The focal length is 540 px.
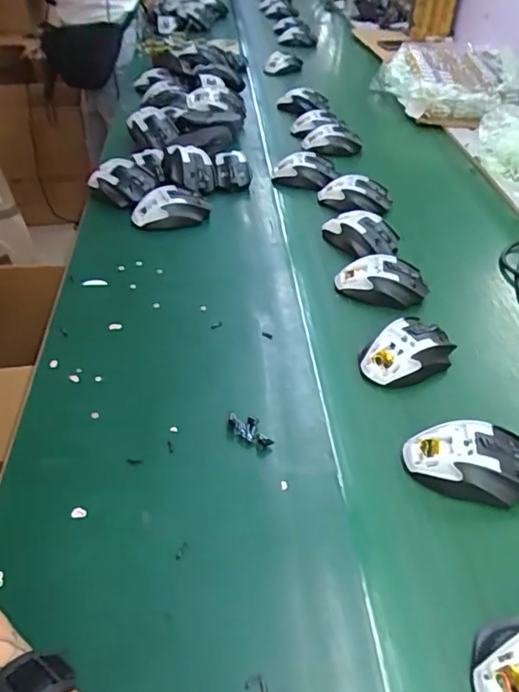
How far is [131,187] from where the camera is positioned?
844 mm

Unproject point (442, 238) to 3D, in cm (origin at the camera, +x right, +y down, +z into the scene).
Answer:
(45.9, -27.0, 136.5)

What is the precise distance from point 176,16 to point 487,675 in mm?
1820

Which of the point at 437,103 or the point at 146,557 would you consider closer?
the point at 146,557

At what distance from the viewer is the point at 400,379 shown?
581mm

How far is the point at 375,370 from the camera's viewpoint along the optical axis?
0.593 m

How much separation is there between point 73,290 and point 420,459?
46.2 cm

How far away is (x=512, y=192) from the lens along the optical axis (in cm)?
93.0

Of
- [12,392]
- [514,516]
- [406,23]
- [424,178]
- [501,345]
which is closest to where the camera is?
[514,516]

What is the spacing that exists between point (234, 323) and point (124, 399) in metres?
0.164

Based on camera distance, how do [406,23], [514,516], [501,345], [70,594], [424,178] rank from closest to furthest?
[70,594] < [514,516] < [501,345] < [424,178] < [406,23]

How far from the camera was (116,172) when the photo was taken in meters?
0.851

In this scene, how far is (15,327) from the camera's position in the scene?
4.285ft

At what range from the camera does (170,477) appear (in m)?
0.487

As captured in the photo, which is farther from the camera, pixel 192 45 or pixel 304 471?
pixel 192 45

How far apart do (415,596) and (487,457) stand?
5.29 inches

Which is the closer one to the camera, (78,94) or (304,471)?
(304,471)

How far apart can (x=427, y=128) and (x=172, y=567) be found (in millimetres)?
1092

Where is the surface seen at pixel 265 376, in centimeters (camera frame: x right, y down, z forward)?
(0.7, 3.3, 58.0)

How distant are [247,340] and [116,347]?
149mm

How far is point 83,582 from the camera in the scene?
16.24 inches

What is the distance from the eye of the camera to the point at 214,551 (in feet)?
1.437

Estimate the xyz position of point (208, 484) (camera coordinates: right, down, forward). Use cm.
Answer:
(-4.5, 12.4, 48.5)
